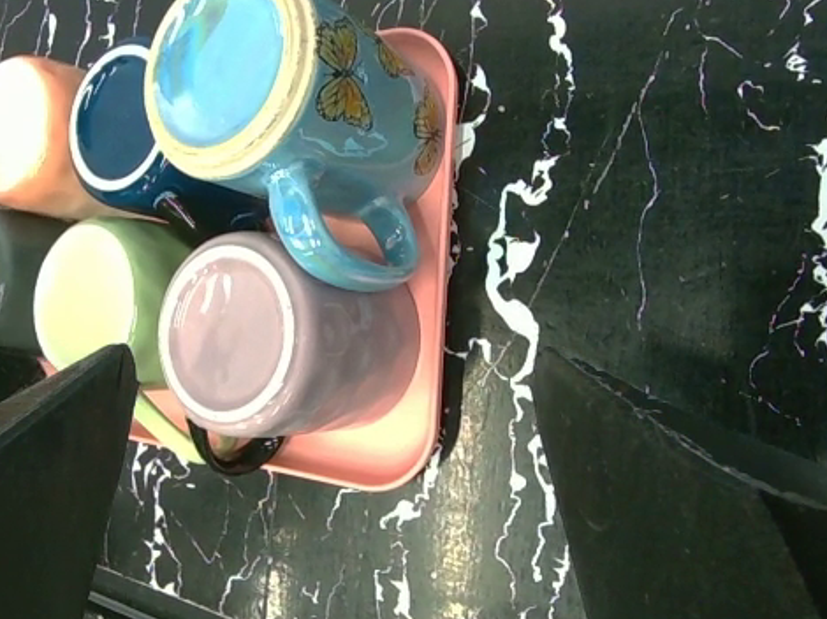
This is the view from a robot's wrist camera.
**Question:** In a mirrored copy of the camera image, which side of the peach mug at [16, 131] would the mauve mug at [263, 350] appear on: right or left?
**Answer:** left

**Question:** If only the right half of the picture were kept, would the mauve mug at [263, 350] be cropped out?
**Answer:** yes

**Question:** Turn the image a quarter turn counterclockwise. Which of the mauve mug at [263, 350] or the navy mug at [122, 131] would then be further right?
**Answer:** the mauve mug

**Question:** Between the claim that the butterfly mug at [280, 69] is further left than the green mug at [104, 298] and the claim that the green mug at [104, 298] is further left than the butterfly mug at [280, 69], which is correct, the second claim or the first claim?
**Answer:** the second claim

**Question:** To stack the butterfly mug at [280, 69] on top of the peach mug at [16, 131], which way across the picture must the butterfly mug at [280, 69] be moved, left or right?
**Answer:** left

